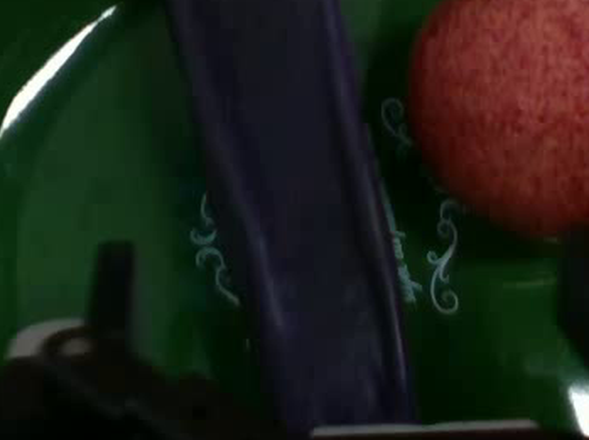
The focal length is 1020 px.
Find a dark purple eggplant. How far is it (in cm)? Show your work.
Pixel: (280, 166)
Edge pixels: (207, 167), (368, 132)
Apparent size = √((368 − 207)² + (167 − 132)²) = 165 px
Actual size ≈ 3.4 cm
Depth = focal length × actual size / apparent size = 1020 × 3.4 / 165 = 21.0 cm
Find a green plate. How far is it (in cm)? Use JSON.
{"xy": [10, 166], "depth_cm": 23.7}
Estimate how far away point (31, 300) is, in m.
0.23
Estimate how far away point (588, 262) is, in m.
0.17
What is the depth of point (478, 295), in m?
0.22
